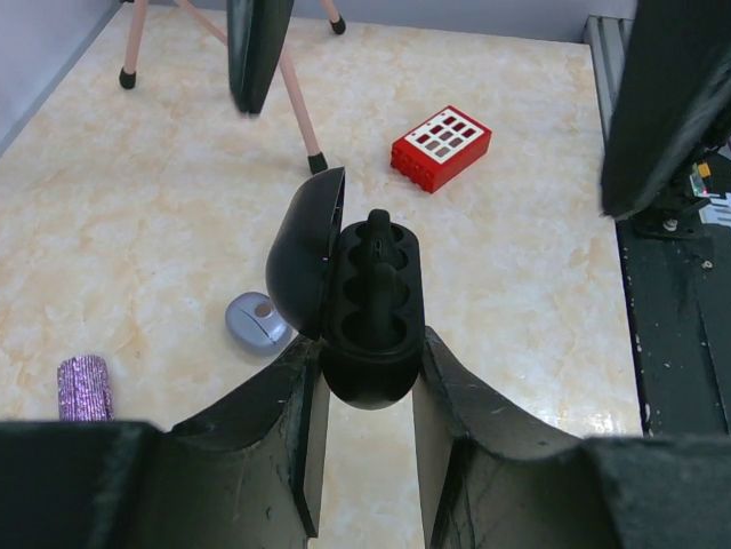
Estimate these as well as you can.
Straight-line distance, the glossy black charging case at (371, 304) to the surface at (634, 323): 42.6 cm.
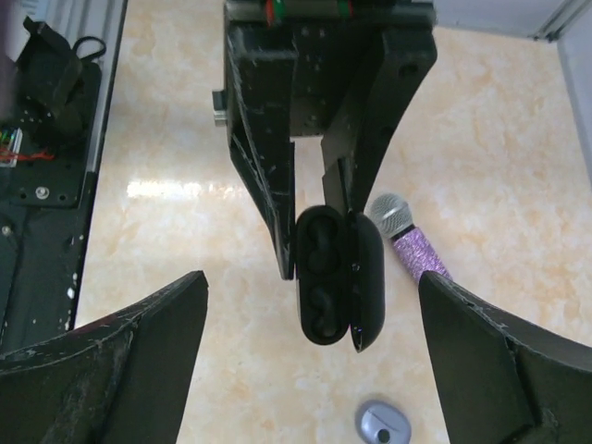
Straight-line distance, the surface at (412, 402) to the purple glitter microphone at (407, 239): 19.3 cm.
